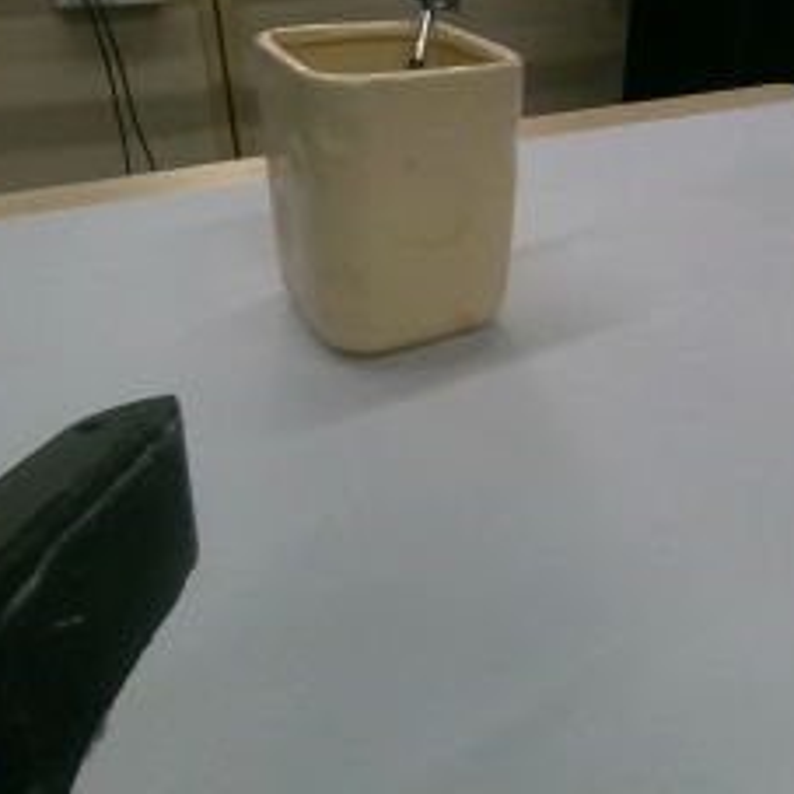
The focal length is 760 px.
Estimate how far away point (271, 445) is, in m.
0.261
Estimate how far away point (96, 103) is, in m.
1.324
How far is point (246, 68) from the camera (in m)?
1.453
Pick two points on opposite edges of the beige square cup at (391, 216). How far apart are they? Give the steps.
Real size ≈ 13.4 cm
Edge pixels: (391, 22), (391, 348)
Apparent size = 348 - 22 = 326 px
